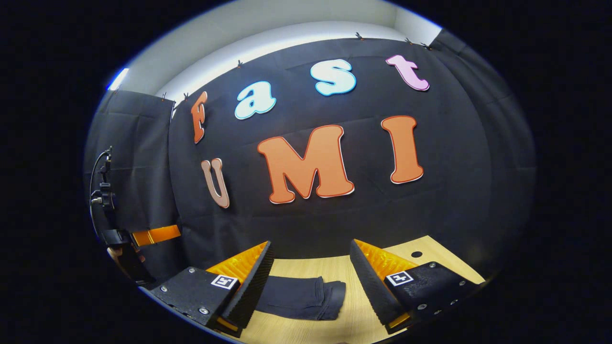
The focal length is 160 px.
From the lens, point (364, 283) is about 9 cm away.
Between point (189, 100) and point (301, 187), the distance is 96 cm.
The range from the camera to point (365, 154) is 55 cm.
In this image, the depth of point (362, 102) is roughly 52 cm.
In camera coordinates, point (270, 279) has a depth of 51 cm.
